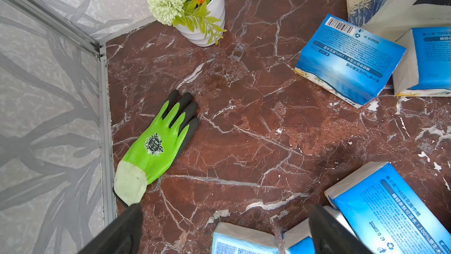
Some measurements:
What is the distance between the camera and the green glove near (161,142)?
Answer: 37.1 cm from the camera.
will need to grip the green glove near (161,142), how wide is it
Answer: The green glove near (161,142): about 9.3 cm.
